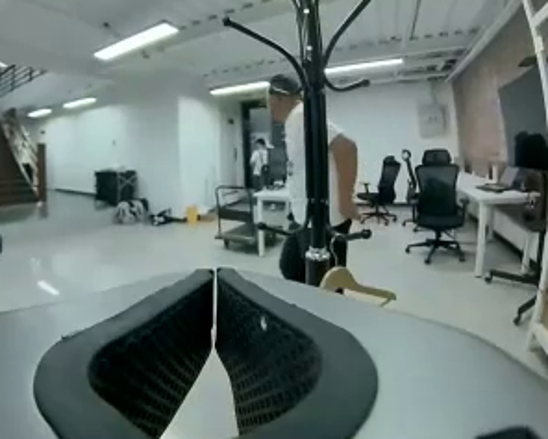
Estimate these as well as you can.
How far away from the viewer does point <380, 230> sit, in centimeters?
457.5cm
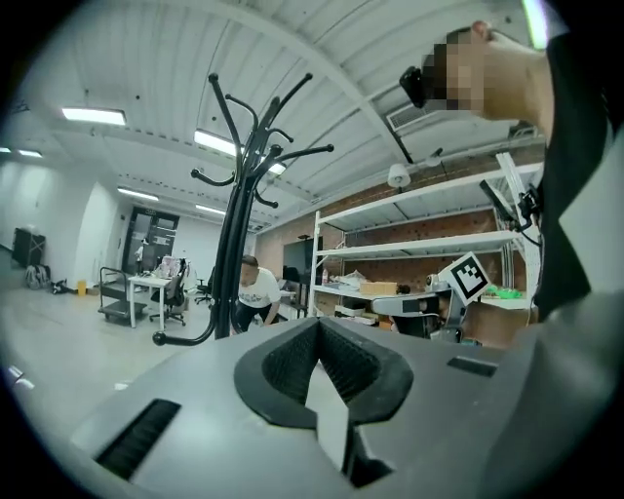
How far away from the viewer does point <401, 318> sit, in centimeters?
23.0cm
